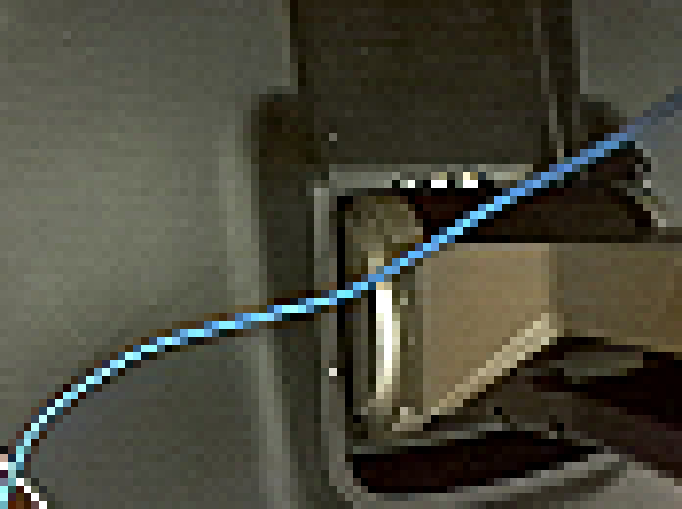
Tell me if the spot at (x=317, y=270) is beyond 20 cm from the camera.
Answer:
yes
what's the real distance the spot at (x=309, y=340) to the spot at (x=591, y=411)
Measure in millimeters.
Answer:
161
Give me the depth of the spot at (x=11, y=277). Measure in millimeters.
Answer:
352
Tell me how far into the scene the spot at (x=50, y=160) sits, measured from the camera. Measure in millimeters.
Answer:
362
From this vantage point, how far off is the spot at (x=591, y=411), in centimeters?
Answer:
23.2
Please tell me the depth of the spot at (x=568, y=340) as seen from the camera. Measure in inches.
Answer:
10.6
